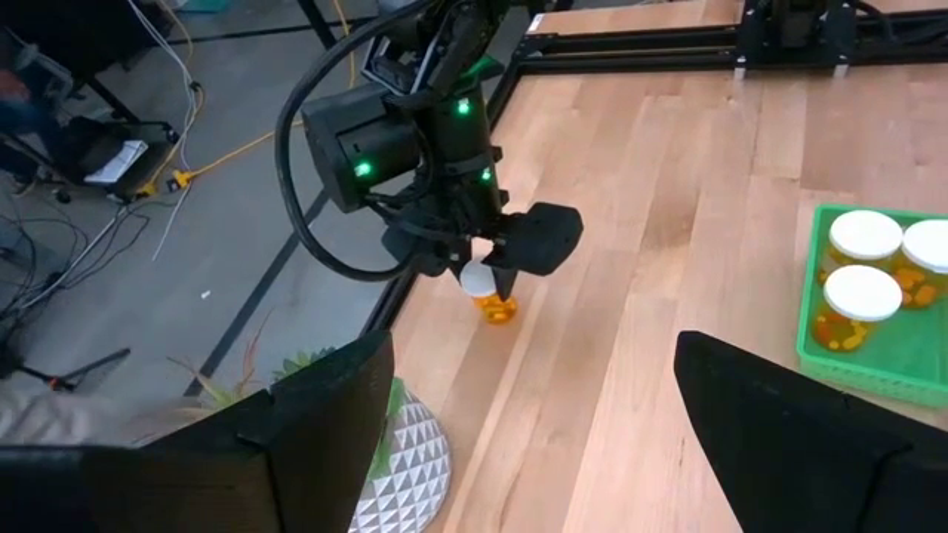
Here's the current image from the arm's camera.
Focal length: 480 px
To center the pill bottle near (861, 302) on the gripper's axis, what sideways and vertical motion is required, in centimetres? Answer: right by 26.9 and down by 8.5
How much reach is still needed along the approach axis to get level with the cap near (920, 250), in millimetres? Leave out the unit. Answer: 243
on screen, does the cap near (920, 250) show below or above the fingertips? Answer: above
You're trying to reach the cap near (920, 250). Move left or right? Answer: right
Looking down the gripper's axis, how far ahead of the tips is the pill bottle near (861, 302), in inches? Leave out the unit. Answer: 8.8
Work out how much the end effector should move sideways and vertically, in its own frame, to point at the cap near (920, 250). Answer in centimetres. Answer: right by 32.0 and down by 5.2
